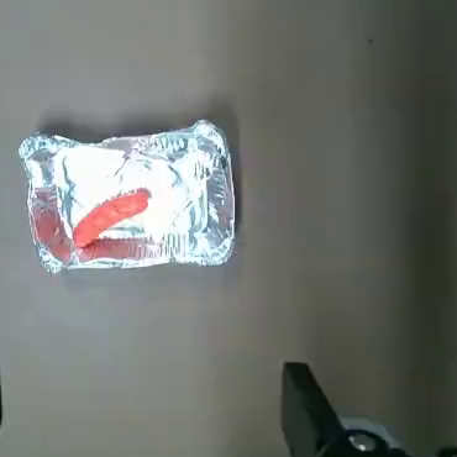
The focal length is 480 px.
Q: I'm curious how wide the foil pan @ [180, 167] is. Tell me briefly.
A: Maybe 14 cm.
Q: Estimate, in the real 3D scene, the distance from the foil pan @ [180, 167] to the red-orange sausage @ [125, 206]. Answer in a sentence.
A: My estimate is 8 cm.
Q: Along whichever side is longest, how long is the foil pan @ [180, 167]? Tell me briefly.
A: 23 cm.
